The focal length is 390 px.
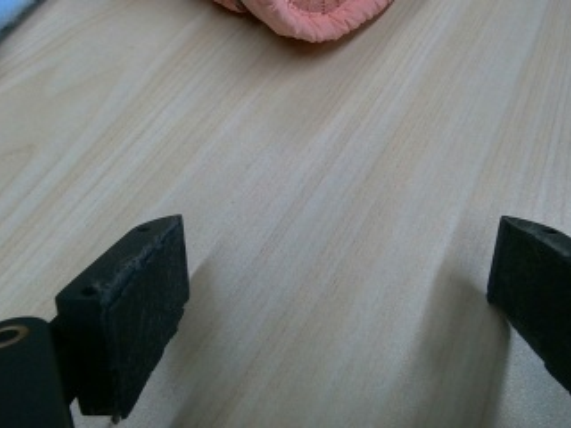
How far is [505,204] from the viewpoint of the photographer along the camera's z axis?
11.3 centimetres

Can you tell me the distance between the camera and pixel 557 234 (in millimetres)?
74

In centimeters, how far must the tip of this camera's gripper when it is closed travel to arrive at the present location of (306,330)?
2.8

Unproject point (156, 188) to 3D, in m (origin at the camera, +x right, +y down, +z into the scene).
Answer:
(-0.039, -0.008, 0.121)

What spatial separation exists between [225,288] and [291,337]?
2.2cm

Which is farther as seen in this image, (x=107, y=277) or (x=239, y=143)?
(x=239, y=143)

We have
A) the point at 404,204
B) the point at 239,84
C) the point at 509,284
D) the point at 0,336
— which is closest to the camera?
the point at 0,336

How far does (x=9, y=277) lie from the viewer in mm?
109

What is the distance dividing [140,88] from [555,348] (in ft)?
0.470

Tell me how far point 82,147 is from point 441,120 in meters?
0.119

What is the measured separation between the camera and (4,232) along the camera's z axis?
0.379 feet

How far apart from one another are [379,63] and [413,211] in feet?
0.206

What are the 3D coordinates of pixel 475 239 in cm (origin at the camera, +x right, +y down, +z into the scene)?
(5.4, 0.7, 10.8)

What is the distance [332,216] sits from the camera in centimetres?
11.3

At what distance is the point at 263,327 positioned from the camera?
99mm

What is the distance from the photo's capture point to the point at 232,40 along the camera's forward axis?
0.151m

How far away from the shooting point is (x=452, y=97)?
13.3cm

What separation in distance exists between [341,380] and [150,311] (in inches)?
1.91

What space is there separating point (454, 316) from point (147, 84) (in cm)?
12.6

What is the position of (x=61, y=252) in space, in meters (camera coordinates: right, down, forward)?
(-0.063, 0.011, 0.112)

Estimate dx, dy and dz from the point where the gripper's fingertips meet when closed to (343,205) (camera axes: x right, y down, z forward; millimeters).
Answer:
(2, -10, 2)

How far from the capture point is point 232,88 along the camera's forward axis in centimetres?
13.9

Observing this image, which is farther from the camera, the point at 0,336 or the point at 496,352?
the point at 496,352

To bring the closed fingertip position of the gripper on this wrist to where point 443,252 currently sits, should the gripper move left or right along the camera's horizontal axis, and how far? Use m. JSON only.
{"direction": "right", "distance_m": 0.029}

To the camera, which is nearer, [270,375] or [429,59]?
[270,375]

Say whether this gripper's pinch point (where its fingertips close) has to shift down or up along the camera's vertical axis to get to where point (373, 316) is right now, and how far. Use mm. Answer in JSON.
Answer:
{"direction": "down", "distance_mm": 19}

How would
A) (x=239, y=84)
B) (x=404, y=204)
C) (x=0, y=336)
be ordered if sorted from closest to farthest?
1. (x=0, y=336)
2. (x=404, y=204)
3. (x=239, y=84)
